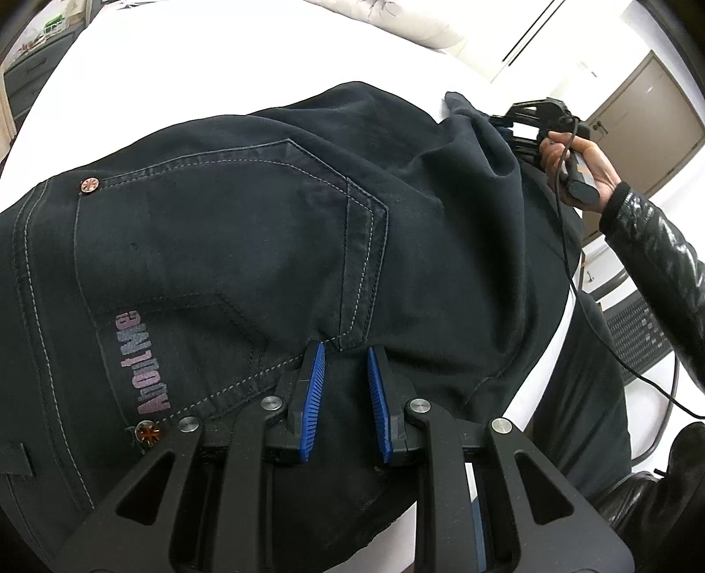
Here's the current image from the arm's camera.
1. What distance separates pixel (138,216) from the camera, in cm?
12.0 centimetres
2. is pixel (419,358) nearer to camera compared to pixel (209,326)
no
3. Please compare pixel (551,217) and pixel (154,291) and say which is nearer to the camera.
pixel (154,291)
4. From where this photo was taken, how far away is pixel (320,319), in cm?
15.0 centimetres
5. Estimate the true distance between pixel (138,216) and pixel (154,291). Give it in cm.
4.8 centimetres
